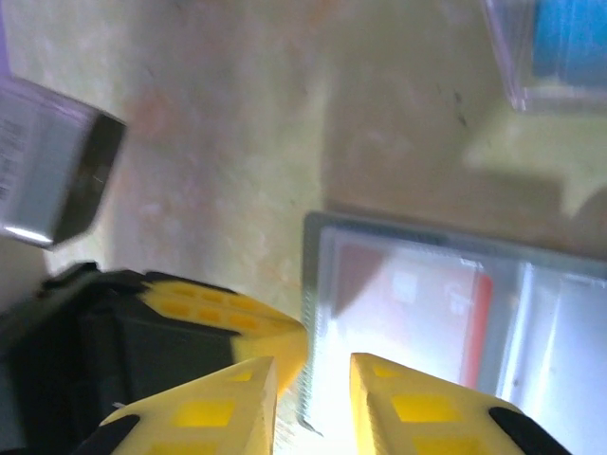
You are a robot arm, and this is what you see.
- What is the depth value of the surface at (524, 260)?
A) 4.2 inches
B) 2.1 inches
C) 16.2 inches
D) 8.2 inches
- A
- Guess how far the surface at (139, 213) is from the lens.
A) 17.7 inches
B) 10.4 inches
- B
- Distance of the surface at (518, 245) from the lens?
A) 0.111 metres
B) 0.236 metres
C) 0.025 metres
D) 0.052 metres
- A
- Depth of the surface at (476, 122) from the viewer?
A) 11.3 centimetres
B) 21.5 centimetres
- A
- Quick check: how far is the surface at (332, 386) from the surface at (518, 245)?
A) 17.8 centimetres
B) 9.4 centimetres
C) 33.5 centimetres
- B
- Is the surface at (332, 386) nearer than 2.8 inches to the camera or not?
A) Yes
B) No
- B
